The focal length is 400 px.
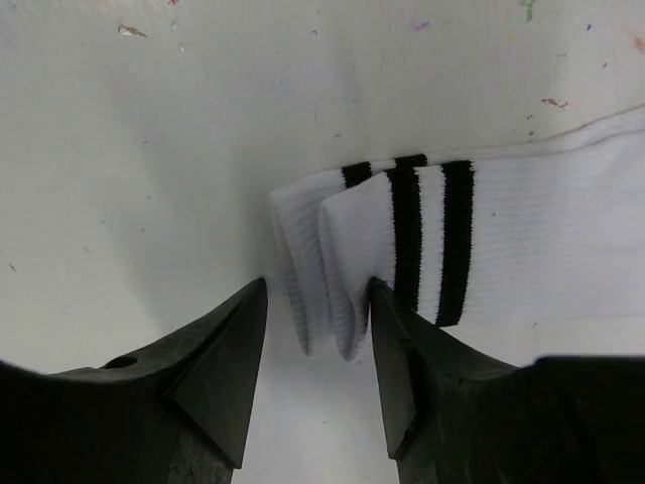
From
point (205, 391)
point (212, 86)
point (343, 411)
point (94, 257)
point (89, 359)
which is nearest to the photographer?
point (205, 391)

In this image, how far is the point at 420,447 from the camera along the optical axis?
63mm

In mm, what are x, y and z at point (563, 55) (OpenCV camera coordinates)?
(70, -55, 117)

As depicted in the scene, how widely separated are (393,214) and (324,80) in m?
0.050

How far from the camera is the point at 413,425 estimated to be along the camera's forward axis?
7.0cm

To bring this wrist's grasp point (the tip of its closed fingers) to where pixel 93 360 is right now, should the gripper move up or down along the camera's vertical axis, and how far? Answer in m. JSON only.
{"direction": "down", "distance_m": 0.032}

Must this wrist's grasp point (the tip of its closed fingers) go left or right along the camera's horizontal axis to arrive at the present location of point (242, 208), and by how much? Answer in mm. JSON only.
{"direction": "left", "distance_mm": 24}

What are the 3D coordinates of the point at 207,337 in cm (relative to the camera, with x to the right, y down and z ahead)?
(-2.9, 2.3, 9.2)

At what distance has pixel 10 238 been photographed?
13.1 centimetres

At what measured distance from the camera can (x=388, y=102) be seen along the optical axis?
0.392 ft

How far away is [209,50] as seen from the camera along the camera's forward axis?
0.108m

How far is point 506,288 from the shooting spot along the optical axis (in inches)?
6.41

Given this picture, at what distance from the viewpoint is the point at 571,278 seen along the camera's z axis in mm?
163

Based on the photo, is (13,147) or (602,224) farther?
(602,224)

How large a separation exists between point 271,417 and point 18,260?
0.415 feet

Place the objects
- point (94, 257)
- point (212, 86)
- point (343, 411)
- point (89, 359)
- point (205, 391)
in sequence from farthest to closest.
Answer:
point (343, 411)
point (89, 359)
point (94, 257)
point (212, 86)
point (205, 391)

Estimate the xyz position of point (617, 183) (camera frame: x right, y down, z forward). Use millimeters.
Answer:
(103, -20, 141)

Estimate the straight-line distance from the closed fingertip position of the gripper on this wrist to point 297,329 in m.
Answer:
0.022

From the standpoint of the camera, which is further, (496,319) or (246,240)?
(496,319)

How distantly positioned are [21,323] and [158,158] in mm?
91

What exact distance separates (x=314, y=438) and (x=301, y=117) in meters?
0.164

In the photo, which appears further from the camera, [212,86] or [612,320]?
[612,320]

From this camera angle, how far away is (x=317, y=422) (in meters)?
0.199

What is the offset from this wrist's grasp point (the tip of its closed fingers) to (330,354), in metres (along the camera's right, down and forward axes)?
(0.005, 0.031, 0.024)

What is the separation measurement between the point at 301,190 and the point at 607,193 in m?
0.111

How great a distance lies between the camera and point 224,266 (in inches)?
5.70
